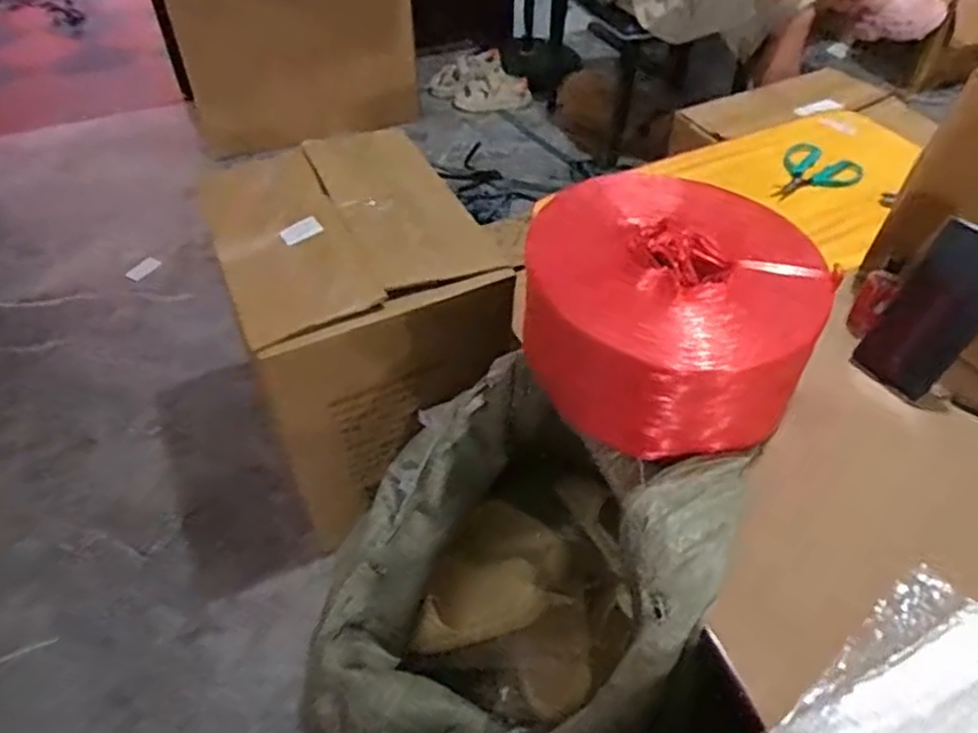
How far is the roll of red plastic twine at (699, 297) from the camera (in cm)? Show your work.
Opposite edges: (524, 311), (831, 309)
True span parallel to the image plane ~ 29.5 cm
Apparent span = sqrt((831 - 524)**2 + (311 - 309)**2) = 307 px
Focal length ~ 710 px
Distance from the camera = focal length * true span / apparent span = 710 * 29.5 / 307 = 68.2 cm
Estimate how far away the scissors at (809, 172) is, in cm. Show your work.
Opposite edges: (772, 193), (862, 176)
True span parallel to the image plane ~ 12.7 cm
Apparent span = sqrt((862 - 772)**2 + (193 - 176)**2) = 92 px
Distance from the camera = focal length * true span / apparent span = 710 * 12.7 / 92 = 98.0 cm
